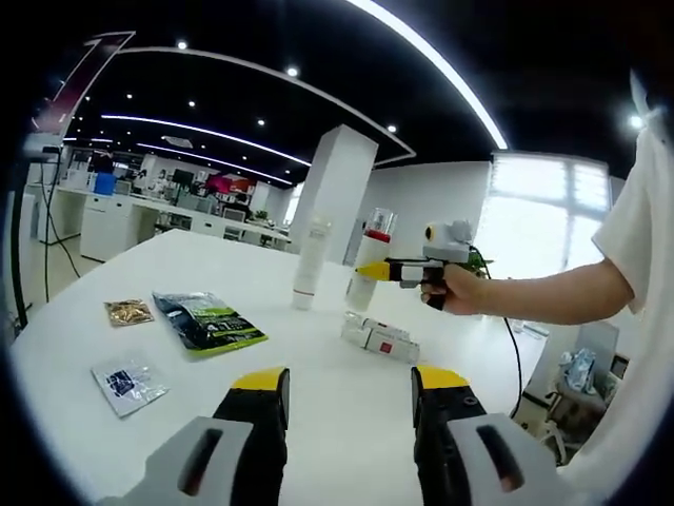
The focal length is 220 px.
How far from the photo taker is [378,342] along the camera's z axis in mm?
309

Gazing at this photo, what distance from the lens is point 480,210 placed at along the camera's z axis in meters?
2.312

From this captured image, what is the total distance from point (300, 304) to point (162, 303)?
24.7cm

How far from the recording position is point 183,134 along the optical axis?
3604 millimetres

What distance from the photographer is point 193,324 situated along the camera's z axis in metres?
0.209

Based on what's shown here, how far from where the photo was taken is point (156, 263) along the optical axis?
1.097 ft

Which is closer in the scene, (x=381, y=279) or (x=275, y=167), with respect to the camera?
(x=381, y=279)

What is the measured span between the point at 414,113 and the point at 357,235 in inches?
92.98

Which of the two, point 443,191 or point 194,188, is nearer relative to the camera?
point 443,191

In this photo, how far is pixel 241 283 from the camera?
434mm

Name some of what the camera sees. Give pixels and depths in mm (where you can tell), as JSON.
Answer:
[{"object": "tall white tube", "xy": [311, 263], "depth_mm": 399}, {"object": "small white box", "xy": [380, 337], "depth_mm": 309}, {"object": "small gold packet", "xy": [129, 311]}, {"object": "dark green pouch", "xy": [207, 320], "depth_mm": 232}, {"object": "white table", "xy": [337, 400], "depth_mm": 185}, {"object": "pump bottle", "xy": [369, 251], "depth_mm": 333}]

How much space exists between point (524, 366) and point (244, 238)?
4.378 metres

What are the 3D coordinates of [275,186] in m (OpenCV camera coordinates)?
(-1.732, -1.947, 4.993)

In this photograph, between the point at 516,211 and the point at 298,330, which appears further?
the point at 516,211

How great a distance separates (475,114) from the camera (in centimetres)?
153.0

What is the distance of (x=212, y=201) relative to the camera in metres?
3.416

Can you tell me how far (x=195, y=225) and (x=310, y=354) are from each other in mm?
2292

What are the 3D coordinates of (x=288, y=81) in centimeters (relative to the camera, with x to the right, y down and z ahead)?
(-75.4, -237.7, 206.4)
